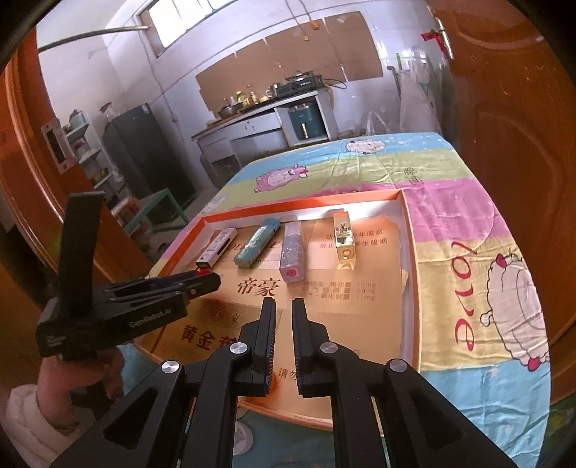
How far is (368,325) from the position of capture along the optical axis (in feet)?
0.510

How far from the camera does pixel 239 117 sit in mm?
1480

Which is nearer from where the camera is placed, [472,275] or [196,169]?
[472,275]

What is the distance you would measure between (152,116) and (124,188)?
0.958 metres

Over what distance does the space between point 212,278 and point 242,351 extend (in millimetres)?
144

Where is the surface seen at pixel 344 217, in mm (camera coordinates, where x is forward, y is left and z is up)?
(237, -66, 33)

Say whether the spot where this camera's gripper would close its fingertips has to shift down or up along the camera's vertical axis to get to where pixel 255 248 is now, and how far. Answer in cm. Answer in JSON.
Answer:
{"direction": "up", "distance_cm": 3.4}

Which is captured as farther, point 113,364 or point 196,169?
point 196,169

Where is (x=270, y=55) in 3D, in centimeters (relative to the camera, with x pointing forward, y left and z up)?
(145.5, 12.5, 173.0)

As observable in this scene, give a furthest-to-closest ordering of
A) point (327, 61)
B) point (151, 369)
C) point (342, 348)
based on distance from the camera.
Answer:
1. point (327, 61)
2. point (151, 369)
3. point (342, 348)

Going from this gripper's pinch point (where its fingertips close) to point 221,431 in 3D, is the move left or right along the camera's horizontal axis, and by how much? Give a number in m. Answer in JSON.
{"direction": "left", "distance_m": 0.017}

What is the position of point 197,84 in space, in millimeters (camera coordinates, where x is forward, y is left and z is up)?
(1817, 942, 1776)

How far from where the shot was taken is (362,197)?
9.37 inches

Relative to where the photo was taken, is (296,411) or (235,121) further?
(235,121)

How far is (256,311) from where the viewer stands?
0.664ft

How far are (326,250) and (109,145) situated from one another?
2.850 metres

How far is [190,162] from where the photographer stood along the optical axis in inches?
102.42

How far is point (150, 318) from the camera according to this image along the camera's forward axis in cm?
12.1

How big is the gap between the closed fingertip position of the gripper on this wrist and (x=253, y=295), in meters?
0.095

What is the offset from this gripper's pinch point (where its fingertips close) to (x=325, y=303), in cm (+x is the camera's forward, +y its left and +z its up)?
(5.5, -3.4, -1.2)

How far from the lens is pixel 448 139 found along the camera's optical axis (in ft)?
3.238

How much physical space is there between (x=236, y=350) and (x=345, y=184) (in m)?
0.308

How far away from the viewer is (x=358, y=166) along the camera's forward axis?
362 mm

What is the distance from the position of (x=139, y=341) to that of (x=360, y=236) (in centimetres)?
29.6

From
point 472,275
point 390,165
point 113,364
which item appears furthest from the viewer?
point 390,165

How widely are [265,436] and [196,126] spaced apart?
2812 millimetres

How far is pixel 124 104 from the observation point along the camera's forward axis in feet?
6.900
